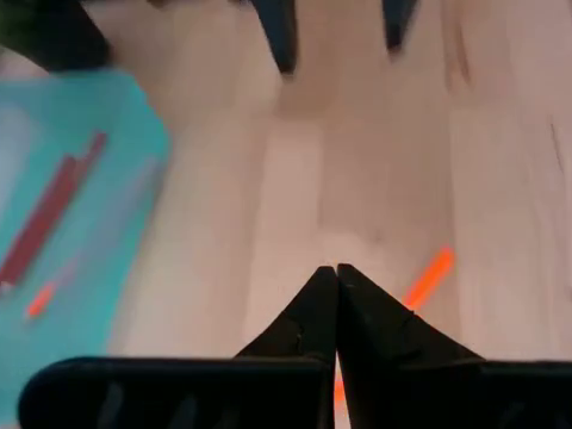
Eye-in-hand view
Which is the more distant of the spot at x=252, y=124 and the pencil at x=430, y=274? the spot at x=252, y=124
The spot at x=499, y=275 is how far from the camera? about 23.0 centimeters
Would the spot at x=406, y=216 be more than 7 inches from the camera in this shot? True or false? true
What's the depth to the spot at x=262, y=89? about 34.4 centimeters
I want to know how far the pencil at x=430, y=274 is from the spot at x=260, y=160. about 15.8 centimeters
